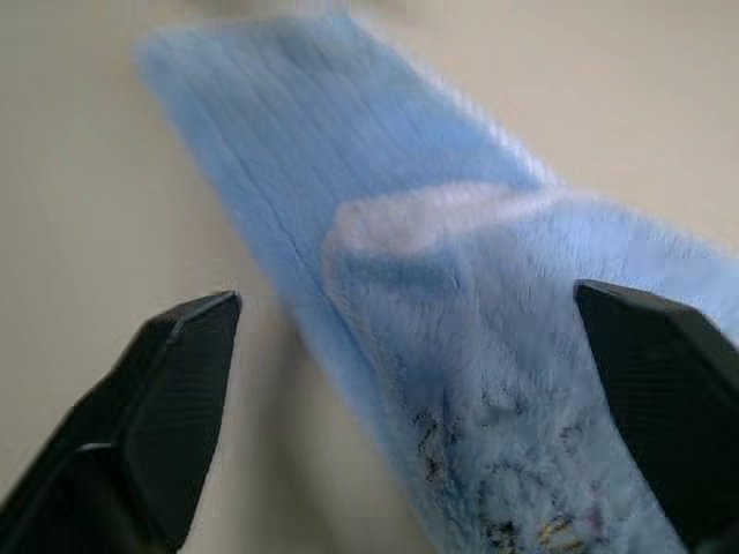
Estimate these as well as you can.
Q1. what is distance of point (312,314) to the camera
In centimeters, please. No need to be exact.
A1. 13cm

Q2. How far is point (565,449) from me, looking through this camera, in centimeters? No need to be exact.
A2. 9cm

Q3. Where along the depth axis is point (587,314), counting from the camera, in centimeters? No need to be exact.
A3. 9cm

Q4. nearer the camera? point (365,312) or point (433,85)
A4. point (365,312)

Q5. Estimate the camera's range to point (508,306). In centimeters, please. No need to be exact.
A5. 11cm

